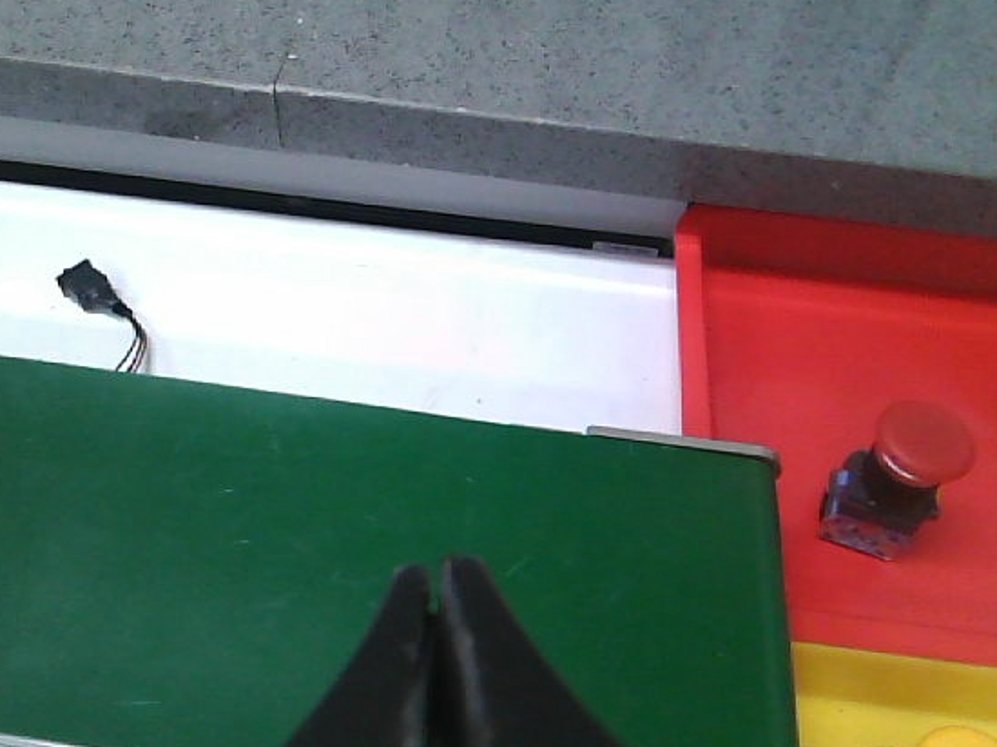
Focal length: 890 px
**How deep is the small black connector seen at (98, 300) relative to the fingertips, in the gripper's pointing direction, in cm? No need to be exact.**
37 centimetres more.

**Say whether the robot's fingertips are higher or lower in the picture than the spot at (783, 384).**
In the picture, the robot's fingertips appear lower than the spot at (783, 384).

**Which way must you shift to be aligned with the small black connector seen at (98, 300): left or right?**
Going by the photo, left.

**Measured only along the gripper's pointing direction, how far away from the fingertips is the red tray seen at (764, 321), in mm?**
368 millimetres.

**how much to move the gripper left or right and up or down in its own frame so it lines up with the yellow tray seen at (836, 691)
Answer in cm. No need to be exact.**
You'd move 16 centimetres right and 17 centimetres down.

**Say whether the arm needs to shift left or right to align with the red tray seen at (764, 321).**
I'd say right.

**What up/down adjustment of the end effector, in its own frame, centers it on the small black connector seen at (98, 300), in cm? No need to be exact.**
The gripper should go 5 centimetres down.

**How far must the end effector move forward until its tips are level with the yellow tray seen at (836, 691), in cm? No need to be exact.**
Approx. 20 centimetres.

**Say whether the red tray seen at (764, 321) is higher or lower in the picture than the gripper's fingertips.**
In the picture, the red tray seen at (764, 321) appears higher than the gripper's fingertips.

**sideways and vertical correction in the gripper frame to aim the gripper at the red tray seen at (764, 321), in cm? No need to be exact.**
Move 18 centimetres right and 6 centimetres down.

